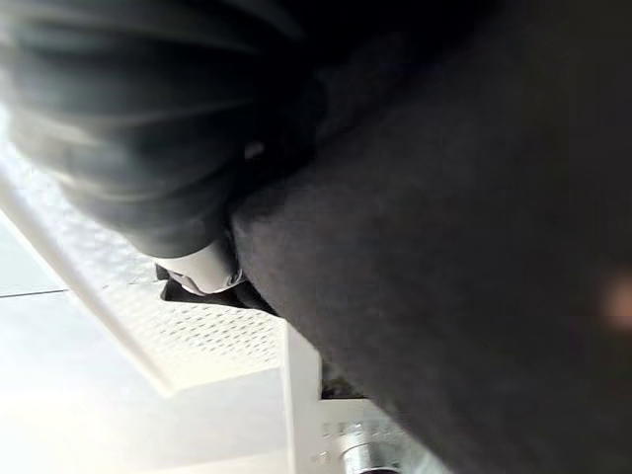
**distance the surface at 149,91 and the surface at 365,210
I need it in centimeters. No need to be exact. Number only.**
5

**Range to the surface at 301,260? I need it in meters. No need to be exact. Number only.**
0.08

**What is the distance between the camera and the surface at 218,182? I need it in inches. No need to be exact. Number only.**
3

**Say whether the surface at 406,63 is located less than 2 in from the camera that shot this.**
No.

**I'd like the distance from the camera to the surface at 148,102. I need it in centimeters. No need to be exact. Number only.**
6

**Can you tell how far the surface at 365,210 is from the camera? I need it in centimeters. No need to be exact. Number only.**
6

